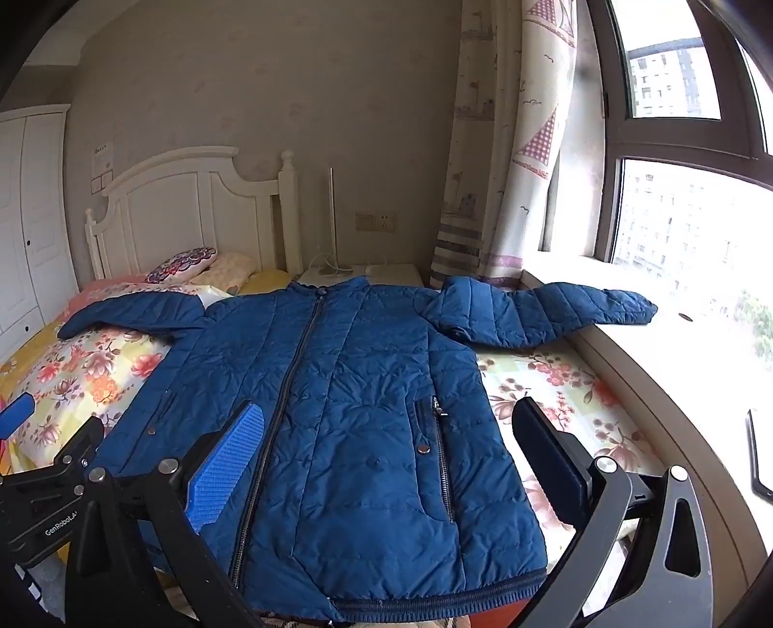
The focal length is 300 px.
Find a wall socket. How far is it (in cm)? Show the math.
Position in the image: (385, 223)
Endpoints: (355, 223), (396, 223)
Apparent span = 396 - 355 = 41 px
Actual span: about 18.4 cm
Depth = focal length * actual span / apparent span = 300 * 18.4 / 41 = 134.6 cm
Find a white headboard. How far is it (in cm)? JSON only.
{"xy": [183, 199], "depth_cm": 112.8}
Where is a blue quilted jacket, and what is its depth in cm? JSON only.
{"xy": [382, 487], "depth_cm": 23.2}
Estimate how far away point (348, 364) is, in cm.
40.5
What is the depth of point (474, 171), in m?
0.906
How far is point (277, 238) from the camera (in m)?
1.270
